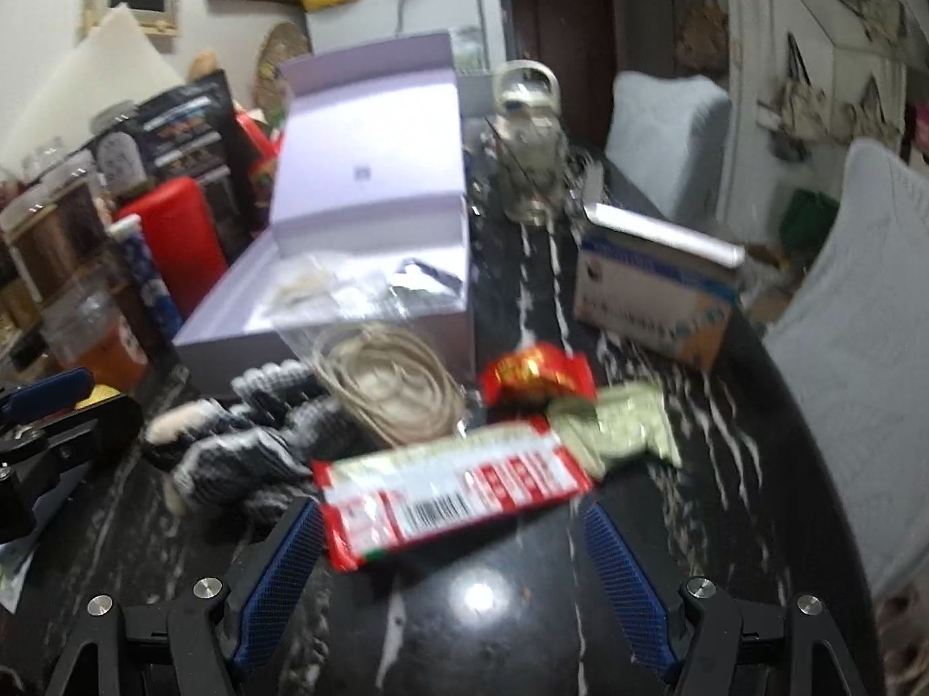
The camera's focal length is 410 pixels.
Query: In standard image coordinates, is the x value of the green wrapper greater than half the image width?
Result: yes
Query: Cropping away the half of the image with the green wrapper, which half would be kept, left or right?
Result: left
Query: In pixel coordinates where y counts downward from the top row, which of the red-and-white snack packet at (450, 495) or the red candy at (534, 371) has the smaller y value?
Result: the red candy
